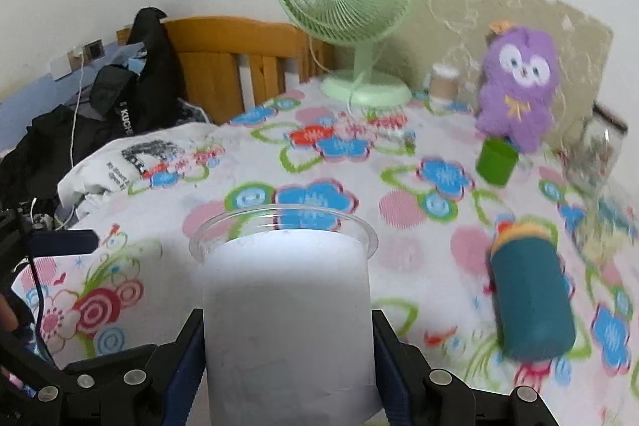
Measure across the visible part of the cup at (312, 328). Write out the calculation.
Physical span: about 5.6 cm
Opposite edges: (204, 342), (372, 321)
Span in pixels = sqrt((372 - 204)^2 + (342 - 321)^2) = 169 px
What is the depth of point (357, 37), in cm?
39.7
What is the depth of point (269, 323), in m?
0.088
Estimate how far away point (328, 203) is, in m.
0.320
